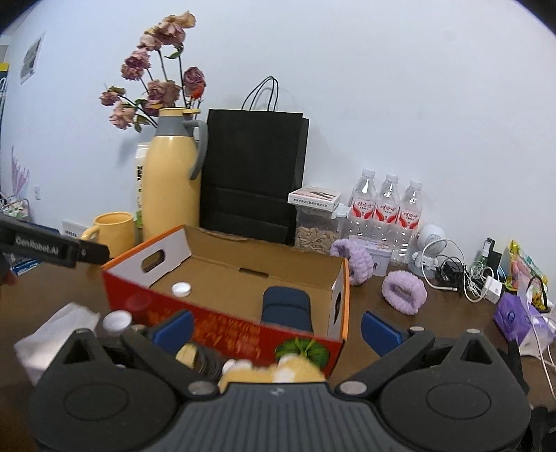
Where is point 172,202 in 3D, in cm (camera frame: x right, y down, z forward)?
(-21.8, -9.9, 49.7)

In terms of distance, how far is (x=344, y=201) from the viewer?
0.648m

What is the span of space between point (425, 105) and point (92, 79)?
4.074 feet

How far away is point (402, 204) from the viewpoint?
1.902ft

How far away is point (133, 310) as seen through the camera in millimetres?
300

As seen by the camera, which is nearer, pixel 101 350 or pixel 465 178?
pixel 101 350

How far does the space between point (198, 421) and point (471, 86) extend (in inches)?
31.99

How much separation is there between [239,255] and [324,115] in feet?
1.345

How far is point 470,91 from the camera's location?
0.442 meters

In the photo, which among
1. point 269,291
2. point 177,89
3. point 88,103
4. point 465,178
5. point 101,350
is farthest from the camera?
point 88,103

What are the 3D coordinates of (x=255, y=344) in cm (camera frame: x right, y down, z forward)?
(-2.5, 10.0, 26.4)

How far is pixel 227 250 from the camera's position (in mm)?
487

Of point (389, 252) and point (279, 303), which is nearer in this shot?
point (279, 303)

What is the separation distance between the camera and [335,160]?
2.032 ft

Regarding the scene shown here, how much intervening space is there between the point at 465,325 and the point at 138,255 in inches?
23.69

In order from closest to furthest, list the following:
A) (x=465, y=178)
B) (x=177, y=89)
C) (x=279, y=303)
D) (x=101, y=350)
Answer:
(x=101, y=350), (x=279, y=303), (x=177, y=89), (x=465, y=178)

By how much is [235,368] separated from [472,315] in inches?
19.59

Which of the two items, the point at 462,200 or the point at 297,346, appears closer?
the point at 297,346

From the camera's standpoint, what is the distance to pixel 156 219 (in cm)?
50.2

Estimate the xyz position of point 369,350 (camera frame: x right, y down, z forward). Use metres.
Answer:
(0.127, 0.139, 0.325)

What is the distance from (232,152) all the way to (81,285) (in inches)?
17.34

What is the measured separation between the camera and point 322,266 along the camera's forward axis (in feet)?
1.482

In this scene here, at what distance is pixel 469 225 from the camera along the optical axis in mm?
567
